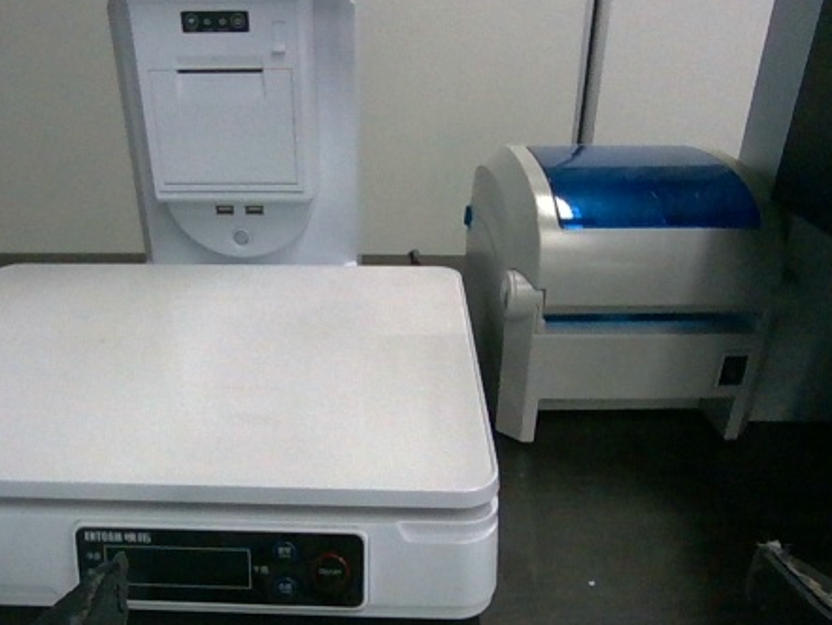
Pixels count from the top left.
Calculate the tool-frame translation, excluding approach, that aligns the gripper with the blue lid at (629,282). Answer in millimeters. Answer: 151 millimeters to the right, then 95 millimeters down
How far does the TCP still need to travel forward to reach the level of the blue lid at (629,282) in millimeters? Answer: 369 millimeters
